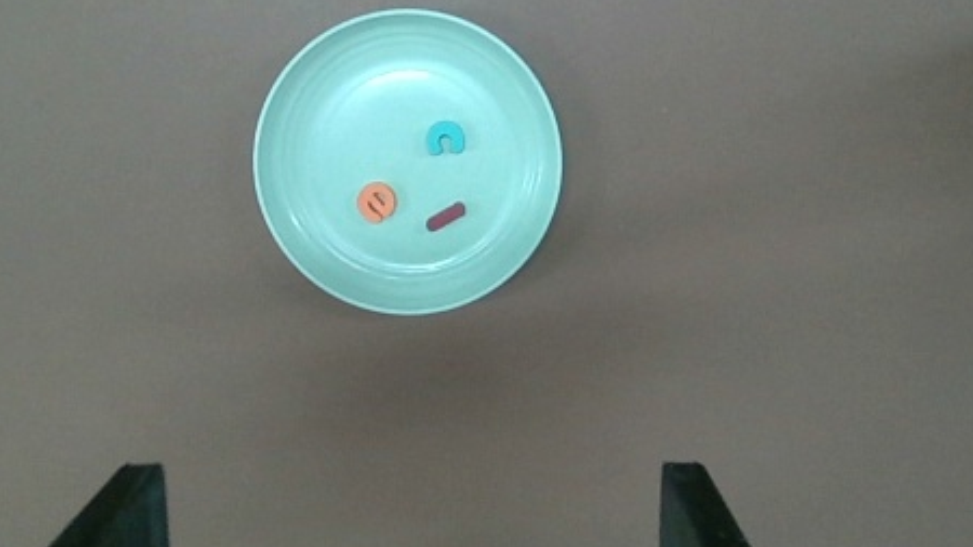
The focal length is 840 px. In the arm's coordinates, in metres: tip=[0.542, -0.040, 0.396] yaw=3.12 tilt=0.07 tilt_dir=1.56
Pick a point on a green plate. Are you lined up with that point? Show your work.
Green plate: pixel (355, 107)
Where the gripper would land: (453, 167)
Gap right in the picture ≈ -0.064 m
Gap up in the picture ≈ 0.041 m
Picture right, in the arm's axes = (cos(yaw), sin(yaw)) = (cos(3.12), sin(3.12)) = (-1.000, 0.022)
Picture up, in the arm's axes = (-sin(yaw), cos(yaw)) = (-0.022, -1.000)
Move = gap right × picture right + gap up × picture up = -0.064 × (-1.000, 0.022) + 0.041 × (-0.022, -1.000) = (0.063, -0.042) m
Target = tip + move = (0.542, -0.040) + (0.063, -0.042) = (0.605, -0.082) m
Distance to move = √(0.063² + (-0.042)²) = 0.076 m
Lined up (within 0.02 m)? 0.076 ≥ 0.02, so no
